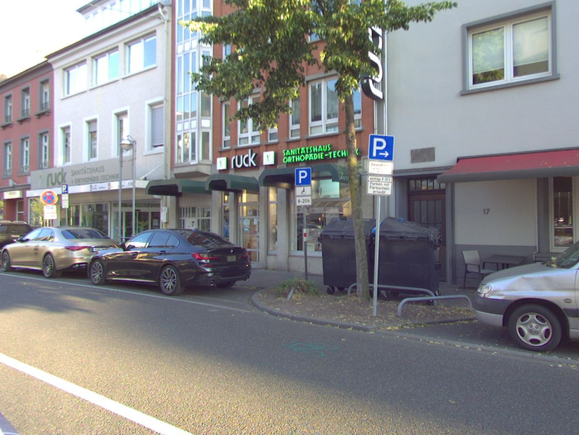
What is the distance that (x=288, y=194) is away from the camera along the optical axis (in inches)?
510

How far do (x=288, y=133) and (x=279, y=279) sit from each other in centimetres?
448

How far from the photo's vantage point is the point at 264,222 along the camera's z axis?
44.0 ft

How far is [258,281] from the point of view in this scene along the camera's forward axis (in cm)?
1135

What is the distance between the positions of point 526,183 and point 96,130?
1822 centimetres

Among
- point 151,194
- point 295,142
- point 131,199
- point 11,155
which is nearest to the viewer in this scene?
point 295,142

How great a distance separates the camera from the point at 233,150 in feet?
46.9

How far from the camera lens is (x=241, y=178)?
13142mm

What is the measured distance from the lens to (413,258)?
7.72 m

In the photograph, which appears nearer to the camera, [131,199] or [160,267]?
[160,267]

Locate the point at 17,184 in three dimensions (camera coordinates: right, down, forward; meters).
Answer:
(-15.52, -1.86, 24.73)

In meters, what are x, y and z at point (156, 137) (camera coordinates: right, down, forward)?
(-5.47, -3.21, 17.39)

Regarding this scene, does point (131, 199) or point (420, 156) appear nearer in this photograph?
point (420, 156)

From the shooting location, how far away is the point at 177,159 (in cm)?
1563

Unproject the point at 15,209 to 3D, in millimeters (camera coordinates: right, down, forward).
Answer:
(-16511, -471, 26113)

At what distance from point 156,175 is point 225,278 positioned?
949 cm

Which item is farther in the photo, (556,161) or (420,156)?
(420,156)

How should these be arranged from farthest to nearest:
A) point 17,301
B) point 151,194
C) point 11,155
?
point 11,155
point 151,194
point 17,301

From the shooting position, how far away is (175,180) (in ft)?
53.1

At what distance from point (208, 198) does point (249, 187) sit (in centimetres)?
258

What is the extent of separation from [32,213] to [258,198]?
15.4 m

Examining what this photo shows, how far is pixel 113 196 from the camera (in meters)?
17.9

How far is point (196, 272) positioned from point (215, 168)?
6783 millimetres
